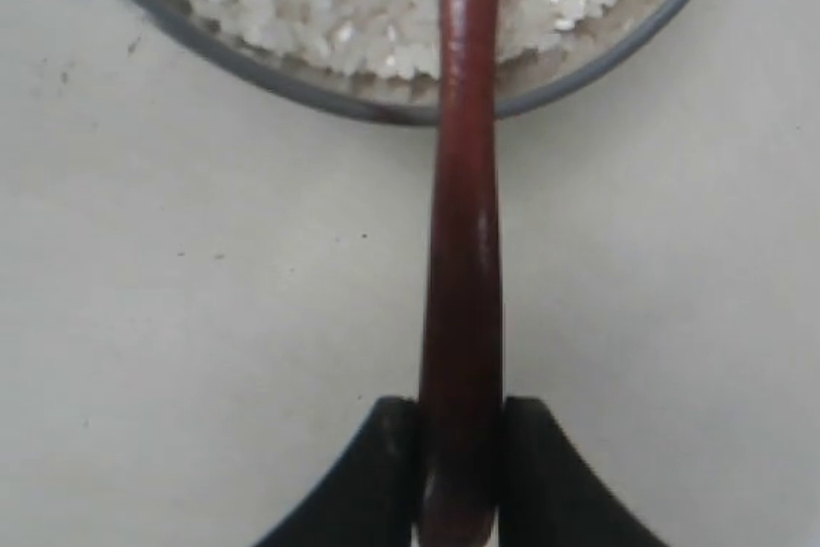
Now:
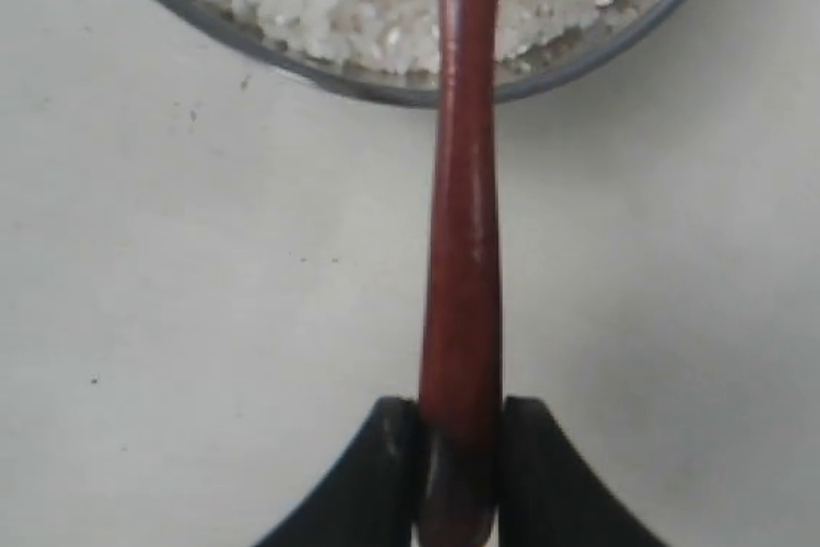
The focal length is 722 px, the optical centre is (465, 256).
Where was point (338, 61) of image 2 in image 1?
[278, 52]
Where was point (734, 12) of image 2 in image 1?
[649, 41]
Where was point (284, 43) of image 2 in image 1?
[216, 23]
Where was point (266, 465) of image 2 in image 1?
[113, 480]
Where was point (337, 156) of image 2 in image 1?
[235, 142]
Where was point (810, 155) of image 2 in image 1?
[694, 187]
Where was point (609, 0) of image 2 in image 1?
[570, 25]
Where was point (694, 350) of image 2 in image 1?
[570, 365]
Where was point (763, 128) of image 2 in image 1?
[659, 157]
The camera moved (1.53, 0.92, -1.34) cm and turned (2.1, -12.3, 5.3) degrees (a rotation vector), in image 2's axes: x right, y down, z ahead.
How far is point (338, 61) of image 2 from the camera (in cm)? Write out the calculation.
In image 1: (278, 52)
Lens distortion: small
Without the rotation = (278, 52) rotated by (-2.1, 12.3, -5.3) degrees = (422, 97)
Disparity in x = 422 - 338 = 84 px
Pixels from centre = 422 - 465 = -43 px
Depth = (focal length × move right - pixels from centre × move ahead) / disparity = (722 × 1.53 - (-43) × (-1.34)) / 84 = (1104.66 - 57.62) / 84 = 1047.04 / 84 = 12.5 cm
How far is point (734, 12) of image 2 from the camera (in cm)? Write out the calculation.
In image 1: (649, 41)
Lens distortion: small
Without the rotation = (649, 41) rotated by (-2.1, 12.3, -5.3) degrees = (801, 29)
Disparity in x = 801 - 734 = 67 px
Pixels from centre = 801 - 465 = 336 px
Depth = (focal length × move right - pixels from centre × move ahead) / disparity = (722 × 1.53 - 336 × (-1.34)) / 67 = (1104.66 - (-450.24)) / 67 = 1554.9 / 67 = 23.2 cm
